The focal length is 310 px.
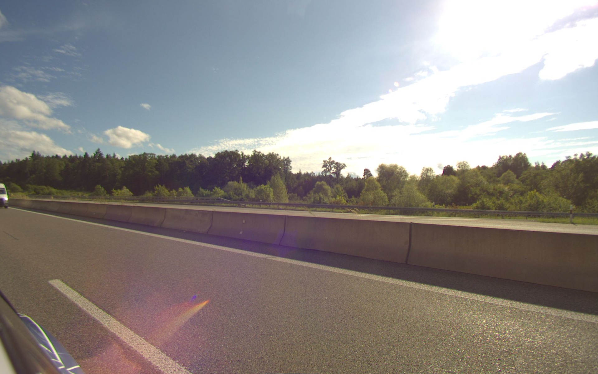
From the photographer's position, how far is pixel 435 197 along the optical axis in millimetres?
49772

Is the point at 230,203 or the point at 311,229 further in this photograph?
the point at 230,203

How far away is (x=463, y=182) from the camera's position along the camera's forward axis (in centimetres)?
4557

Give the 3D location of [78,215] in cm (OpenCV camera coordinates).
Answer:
(-1435, 189, 2067)

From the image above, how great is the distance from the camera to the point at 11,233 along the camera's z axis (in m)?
11.8

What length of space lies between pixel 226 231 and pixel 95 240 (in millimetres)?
3984

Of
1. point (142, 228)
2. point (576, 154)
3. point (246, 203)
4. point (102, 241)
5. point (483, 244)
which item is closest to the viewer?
point (483, 244)

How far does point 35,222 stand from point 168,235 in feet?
35.5

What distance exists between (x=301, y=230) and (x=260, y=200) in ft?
118

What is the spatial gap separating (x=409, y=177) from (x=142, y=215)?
39.7 m

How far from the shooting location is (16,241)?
976 cm

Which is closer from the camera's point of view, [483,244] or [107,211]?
[483,244]

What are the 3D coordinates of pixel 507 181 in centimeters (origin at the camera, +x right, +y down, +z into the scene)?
(4356, -83, 6340)

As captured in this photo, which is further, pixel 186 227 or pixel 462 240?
pixel 186 227

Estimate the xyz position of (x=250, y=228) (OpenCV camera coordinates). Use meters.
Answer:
(-1.35, 1.28, 9.52)

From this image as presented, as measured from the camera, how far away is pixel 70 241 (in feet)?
31.1

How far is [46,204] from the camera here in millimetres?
27863

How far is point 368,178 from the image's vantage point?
3756 cm

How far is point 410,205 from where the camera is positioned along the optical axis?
32.7 meters

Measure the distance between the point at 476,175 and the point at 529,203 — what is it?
2300 cm

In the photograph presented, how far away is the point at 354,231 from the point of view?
712cm

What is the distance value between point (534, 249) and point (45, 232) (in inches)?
603

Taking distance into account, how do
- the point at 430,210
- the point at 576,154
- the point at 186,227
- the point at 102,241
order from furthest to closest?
the point at 576,154, the point at 430,210, the point at 186,227, the point at 102,241
